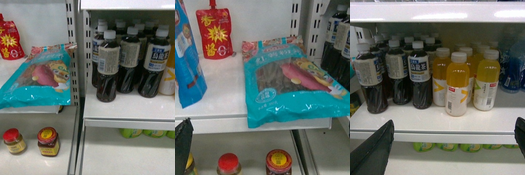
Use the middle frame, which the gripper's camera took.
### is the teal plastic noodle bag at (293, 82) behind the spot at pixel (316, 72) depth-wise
nope

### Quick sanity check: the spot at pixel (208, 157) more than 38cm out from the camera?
yep

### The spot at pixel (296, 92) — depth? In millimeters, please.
361mm

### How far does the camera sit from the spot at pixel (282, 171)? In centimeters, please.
50.5cm

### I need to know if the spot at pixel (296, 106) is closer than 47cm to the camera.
yep

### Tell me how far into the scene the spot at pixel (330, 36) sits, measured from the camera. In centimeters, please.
61.0cm

